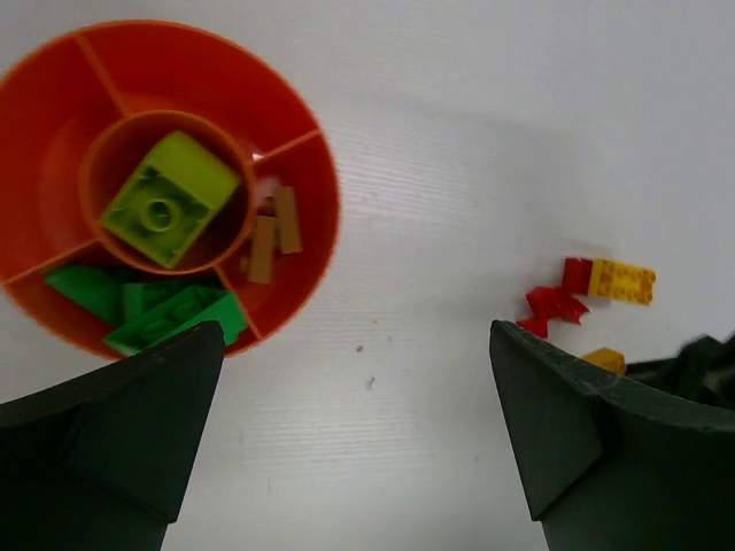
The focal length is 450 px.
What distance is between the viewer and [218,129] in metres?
0.17

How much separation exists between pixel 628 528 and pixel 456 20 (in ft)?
1.17

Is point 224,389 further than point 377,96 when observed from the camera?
No

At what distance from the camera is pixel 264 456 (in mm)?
309

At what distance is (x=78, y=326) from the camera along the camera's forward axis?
192 mm

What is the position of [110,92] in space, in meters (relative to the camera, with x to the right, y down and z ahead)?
(-0.107, -0.078, 0.183)

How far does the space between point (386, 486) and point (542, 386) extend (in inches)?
10.75

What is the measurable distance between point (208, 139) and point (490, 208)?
24.1 cm

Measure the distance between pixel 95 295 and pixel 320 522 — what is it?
22.7 centimetres

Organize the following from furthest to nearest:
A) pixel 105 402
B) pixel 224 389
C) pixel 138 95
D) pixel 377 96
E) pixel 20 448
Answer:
pixel 377 96
pixel 224 389
pixel 138 95
pixel 105 402
pixel 20 448

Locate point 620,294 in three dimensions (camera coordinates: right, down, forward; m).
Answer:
(0.203, 0.010, 0.363)

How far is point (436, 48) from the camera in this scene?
334 mm

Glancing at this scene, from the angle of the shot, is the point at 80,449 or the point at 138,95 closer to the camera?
the point at 80,449

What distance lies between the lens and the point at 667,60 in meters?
0.42

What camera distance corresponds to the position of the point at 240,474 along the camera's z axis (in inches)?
11.97

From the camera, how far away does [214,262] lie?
0.18 meters

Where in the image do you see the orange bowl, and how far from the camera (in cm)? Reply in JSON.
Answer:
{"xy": [172, 63], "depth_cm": 20.9}

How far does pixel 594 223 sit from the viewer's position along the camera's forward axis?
0.40m
